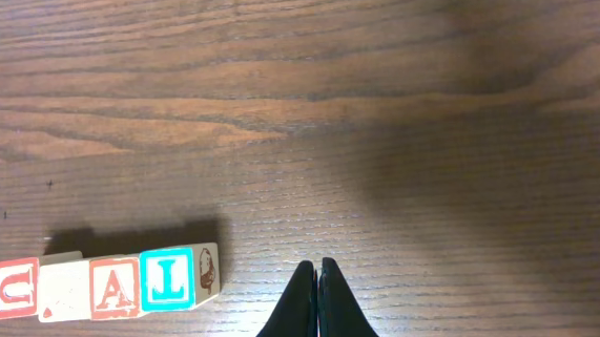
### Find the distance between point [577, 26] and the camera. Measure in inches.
Looks like 7.0 in.

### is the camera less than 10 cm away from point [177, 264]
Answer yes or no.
no

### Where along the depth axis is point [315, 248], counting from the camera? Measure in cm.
Approximately 19.0 cm.

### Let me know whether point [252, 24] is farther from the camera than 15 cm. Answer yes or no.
yes

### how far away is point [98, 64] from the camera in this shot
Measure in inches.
Point [98, 64] sits about 9.3 in away.

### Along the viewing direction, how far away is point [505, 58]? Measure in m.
0.183 m.

